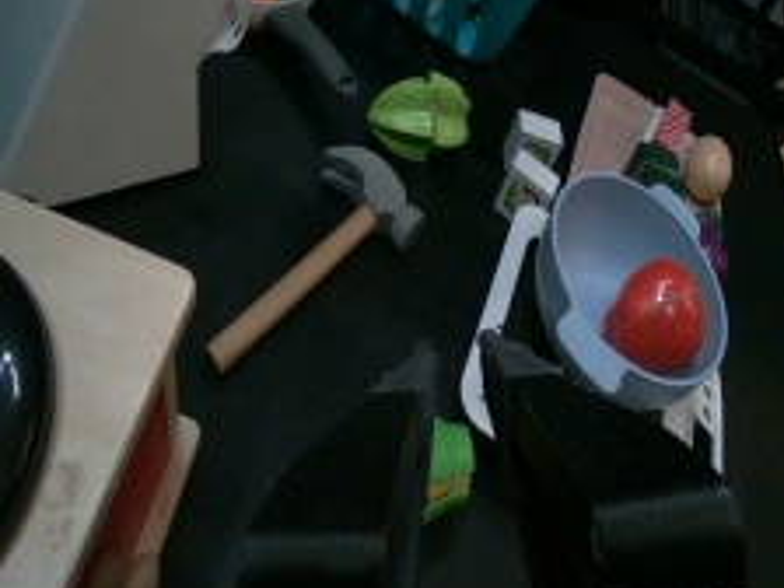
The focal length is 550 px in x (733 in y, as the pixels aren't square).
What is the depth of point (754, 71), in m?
0.560
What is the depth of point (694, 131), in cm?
49.5
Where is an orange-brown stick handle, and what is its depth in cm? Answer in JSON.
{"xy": [260, 316], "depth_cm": 26.9}
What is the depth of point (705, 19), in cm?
58.5
